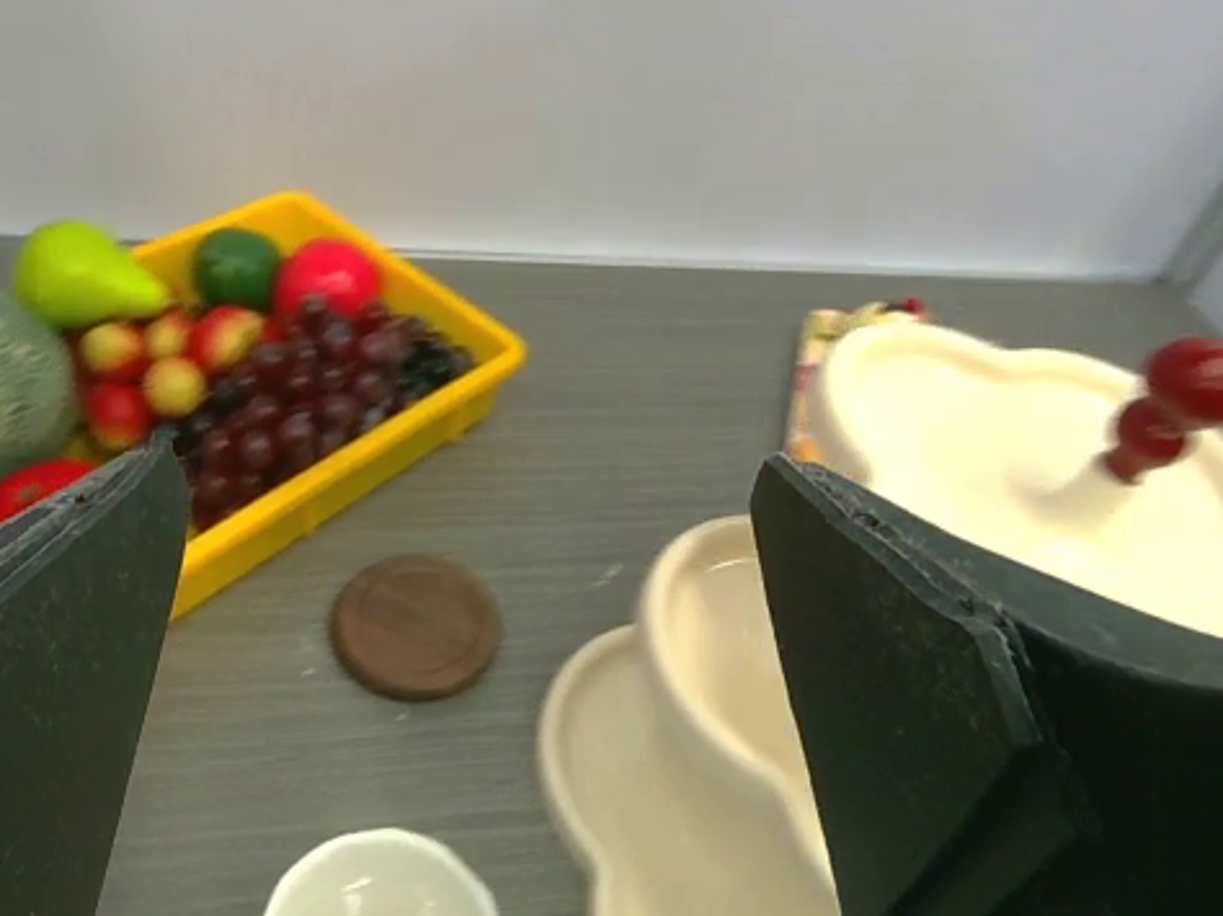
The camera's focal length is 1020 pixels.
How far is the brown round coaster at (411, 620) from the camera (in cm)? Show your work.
Physical size ≈ 9.3 cm
Opposite edges: (331, 628), (501, 628)
Apparent size = 501 − 331 = 170 px
Depth = focal length × physical size ÷ apparent size = 1020 × 9.3 ÷ 170 = 55.8 cm
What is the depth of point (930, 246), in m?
0.967
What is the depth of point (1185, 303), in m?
0.996
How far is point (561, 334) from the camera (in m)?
0.792
